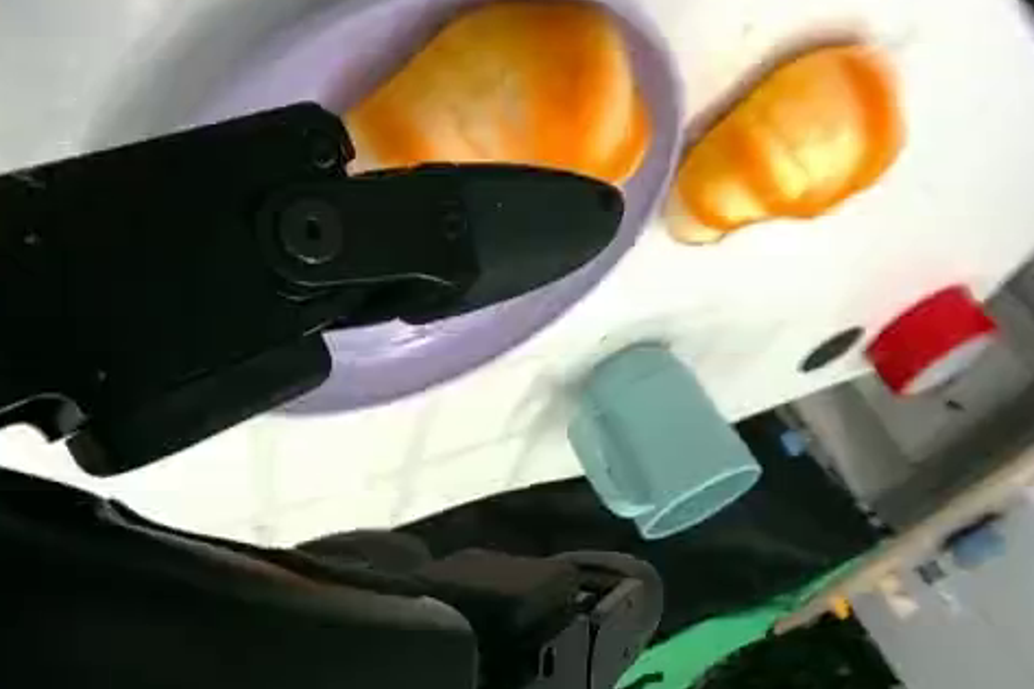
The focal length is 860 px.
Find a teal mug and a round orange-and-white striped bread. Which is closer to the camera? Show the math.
Teal mug: at (659, 430), depth ≈ 50.9 cm
Round orange-and-white striped bread: at (505, 90), depth ≈ 24.8 cm
Depths: 24.8 < 50.9
Closer: round orange-and-white striped bread
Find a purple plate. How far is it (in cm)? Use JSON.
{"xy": [269, 68], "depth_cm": 21.4}
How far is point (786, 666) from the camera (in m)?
3.600
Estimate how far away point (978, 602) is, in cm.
200.7
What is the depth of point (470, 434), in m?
0.512
